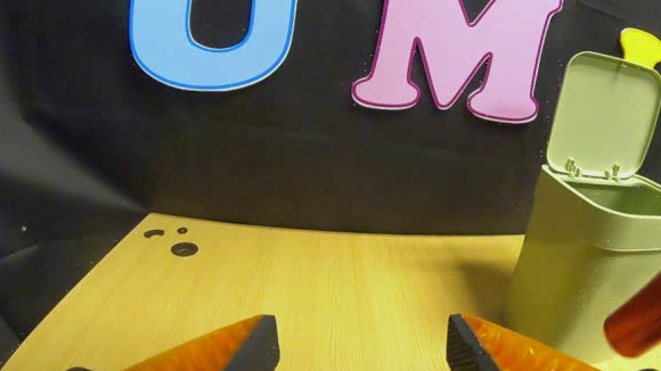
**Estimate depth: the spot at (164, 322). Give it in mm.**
Around 456 mm

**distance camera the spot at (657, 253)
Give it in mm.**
Around 286 mm

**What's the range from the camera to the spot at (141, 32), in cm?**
Around 49.4 cm

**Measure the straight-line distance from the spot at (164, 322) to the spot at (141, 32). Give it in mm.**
Around 511 mm

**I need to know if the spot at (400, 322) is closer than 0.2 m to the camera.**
No

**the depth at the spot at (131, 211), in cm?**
Around 70.6 cm

